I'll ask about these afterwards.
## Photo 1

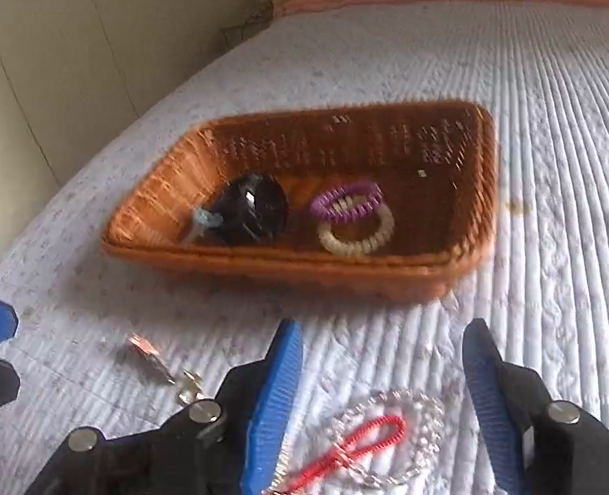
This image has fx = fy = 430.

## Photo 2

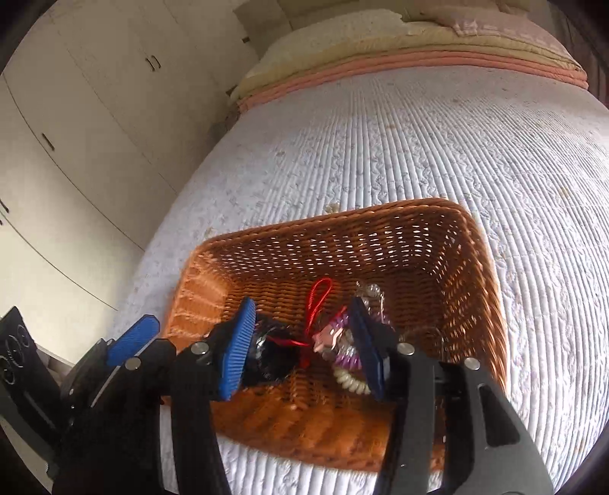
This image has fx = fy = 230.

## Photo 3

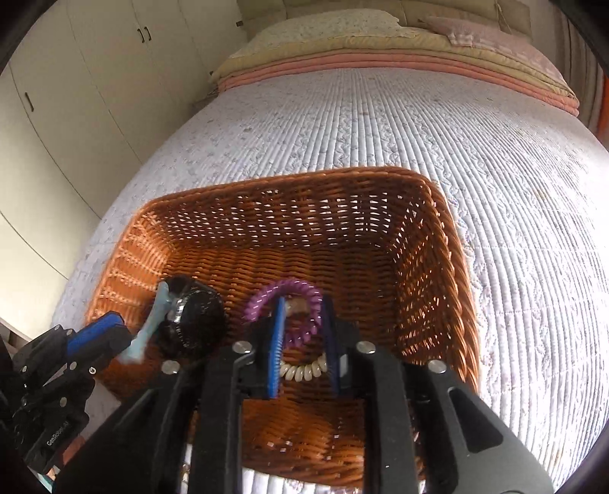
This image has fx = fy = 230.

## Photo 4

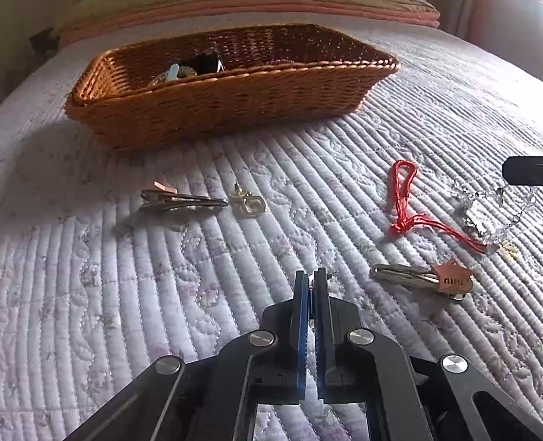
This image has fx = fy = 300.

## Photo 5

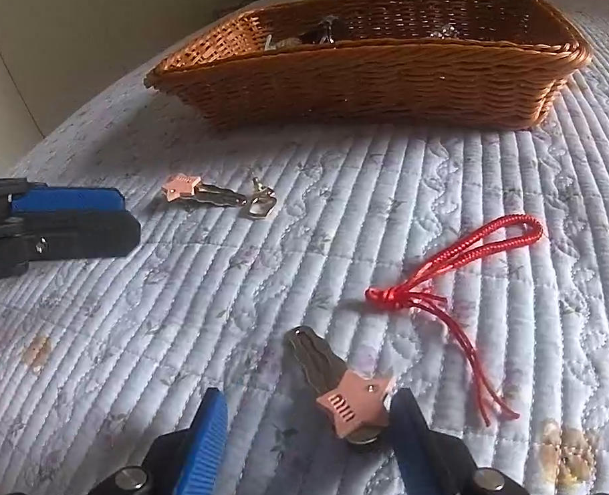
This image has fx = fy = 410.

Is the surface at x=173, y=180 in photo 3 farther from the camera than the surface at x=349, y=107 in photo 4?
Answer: yes
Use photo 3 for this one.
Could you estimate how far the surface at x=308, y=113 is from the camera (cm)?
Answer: 41.2 cm
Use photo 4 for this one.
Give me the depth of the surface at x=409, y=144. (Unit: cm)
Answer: 24.6 cm
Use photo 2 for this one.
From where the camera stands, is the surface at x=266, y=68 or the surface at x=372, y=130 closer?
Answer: the surface at x=372, y=130
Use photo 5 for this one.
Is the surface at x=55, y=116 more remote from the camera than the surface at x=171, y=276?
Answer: yes
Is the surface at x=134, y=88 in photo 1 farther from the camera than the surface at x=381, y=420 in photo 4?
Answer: yes
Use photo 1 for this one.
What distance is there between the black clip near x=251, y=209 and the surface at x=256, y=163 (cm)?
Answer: 13.2 cm
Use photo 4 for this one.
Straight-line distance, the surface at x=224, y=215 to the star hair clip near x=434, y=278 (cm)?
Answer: 12.7 cm
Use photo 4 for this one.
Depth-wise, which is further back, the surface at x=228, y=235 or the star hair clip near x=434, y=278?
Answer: the surface at x=228, y=235
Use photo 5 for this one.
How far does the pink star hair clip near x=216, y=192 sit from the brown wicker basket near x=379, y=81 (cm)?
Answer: 11.3 cm
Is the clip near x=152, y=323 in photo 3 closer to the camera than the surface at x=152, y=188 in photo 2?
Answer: yes
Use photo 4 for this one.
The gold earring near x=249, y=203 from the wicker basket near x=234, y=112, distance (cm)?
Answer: 8.4 cm
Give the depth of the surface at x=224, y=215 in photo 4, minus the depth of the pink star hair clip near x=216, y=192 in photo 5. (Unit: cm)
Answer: -5.1 cm
